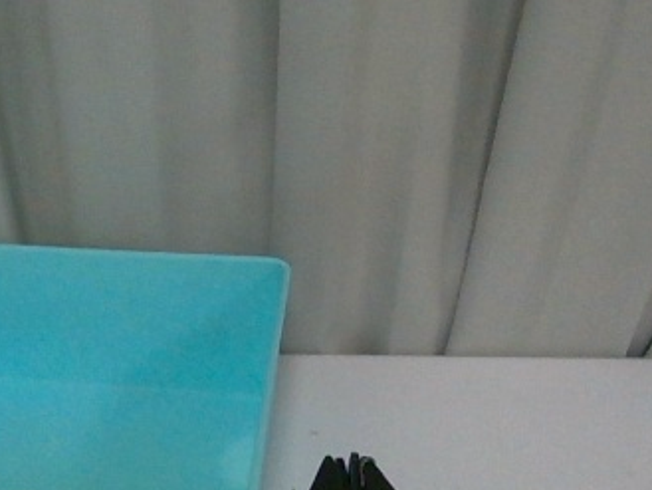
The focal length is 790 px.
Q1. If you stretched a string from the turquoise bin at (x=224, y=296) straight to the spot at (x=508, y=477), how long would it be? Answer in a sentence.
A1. Between the turquoise bin at (x=224, y=296) and the spot at (x=508, y=477), the distance is 7.9 inches.

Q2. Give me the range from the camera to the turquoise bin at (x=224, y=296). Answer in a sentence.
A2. In this image, the depth of the turquoise bin at (x=224, y=296) is roughly 18.8 inches.

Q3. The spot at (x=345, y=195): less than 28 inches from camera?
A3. yes

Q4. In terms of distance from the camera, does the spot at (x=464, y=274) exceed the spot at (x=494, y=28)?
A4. yes

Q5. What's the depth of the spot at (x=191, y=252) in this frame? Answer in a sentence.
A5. The camera is separated from the spot at (x=191, y=252) by 20.3 inches.

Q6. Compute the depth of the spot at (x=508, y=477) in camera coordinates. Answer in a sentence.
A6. The spot at (x=508, y=477) appears at a camera distance of 18.7 inches.

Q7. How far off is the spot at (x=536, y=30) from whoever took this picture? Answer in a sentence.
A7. In camera coordinates, the spot at (x=536, y=30) has a depth of 17.6 inches.

